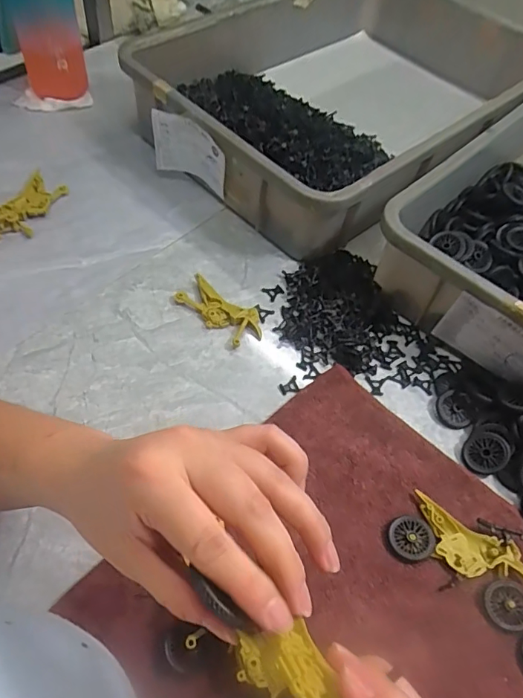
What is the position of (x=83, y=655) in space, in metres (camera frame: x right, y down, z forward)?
(-0.106, 0.183, 0.258)

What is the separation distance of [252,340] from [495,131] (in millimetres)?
370

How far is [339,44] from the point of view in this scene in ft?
2.91

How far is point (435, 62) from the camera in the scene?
852 mm

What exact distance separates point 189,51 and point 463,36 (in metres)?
0.41

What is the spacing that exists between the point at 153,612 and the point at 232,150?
0.47 metres

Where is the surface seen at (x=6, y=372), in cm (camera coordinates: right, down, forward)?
(-24.8, 2.4, 45.3)

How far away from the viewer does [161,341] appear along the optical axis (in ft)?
1.62

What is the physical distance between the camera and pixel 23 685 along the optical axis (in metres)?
0.22

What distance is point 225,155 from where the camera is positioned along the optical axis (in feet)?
1.86

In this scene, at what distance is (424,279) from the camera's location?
49.0 centimetres

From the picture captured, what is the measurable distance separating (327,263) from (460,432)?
256 mm

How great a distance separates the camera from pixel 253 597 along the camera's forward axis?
0.17m

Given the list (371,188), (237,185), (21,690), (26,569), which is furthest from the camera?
(237,185)

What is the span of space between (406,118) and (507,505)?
59.9 cm

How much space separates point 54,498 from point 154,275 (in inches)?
14.13

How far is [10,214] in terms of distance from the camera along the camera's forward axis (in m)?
0.57

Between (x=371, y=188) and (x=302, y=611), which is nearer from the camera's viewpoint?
(x=302, y=611)

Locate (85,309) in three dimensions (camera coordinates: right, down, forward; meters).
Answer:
(-0.186, -0.038, 0.507)

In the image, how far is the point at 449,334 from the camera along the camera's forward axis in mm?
507

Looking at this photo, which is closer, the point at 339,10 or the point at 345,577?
the point at 345,577

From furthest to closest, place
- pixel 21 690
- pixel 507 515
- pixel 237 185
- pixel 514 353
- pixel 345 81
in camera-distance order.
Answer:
pixel 345 81
pixel 237 185
pixel 514 353
pixel 507 515
pixel 21 690

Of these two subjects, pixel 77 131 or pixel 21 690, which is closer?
pixel 21 690
